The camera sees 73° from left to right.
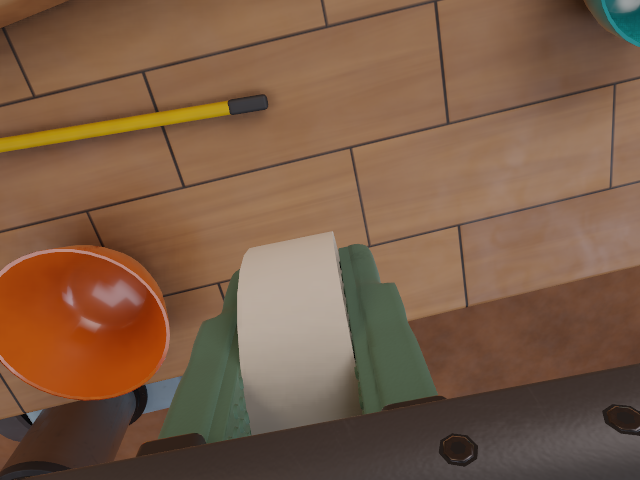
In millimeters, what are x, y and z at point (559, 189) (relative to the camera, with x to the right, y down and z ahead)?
(211, -44, 382)

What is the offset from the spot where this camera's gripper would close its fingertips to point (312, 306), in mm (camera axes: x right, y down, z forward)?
(3, 2, -48)

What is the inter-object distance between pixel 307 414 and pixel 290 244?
48mm

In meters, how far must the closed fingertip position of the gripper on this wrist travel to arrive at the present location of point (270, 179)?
0.216

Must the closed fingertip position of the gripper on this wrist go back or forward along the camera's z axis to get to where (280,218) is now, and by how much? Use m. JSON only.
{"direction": "forward", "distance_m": 0.217}

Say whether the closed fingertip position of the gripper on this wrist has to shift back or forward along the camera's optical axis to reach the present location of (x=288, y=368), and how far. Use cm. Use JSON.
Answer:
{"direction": "back", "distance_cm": 5.3}

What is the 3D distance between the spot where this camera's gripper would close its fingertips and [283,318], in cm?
4.9

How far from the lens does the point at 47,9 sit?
0.978 ft

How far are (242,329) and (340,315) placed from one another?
0.077 ft

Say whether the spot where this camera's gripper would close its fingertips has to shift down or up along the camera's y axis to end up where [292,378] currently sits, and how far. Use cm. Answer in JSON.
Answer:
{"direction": "down", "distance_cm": 1.7}

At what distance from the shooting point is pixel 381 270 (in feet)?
1.300

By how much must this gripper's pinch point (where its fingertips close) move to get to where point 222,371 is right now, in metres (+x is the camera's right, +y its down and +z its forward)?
(-0.017, 0.016, -0.053)

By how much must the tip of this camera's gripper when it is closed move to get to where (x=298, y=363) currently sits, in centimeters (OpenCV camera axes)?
(0.0, 1.4, -5.3)

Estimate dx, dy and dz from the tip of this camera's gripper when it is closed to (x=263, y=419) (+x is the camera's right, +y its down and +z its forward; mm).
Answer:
(-8, 26, -54)

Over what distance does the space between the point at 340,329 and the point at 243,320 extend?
24 mm

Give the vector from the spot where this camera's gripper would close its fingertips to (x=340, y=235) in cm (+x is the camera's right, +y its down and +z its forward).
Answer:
(2.3, -1.8, 22.8)

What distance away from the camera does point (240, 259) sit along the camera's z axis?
380 mm

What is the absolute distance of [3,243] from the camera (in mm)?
356

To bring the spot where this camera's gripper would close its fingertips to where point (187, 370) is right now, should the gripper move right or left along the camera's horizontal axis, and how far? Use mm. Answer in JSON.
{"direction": "left", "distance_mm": 26}

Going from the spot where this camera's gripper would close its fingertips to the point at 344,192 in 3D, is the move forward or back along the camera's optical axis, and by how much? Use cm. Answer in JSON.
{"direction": "forward", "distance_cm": 21.3}
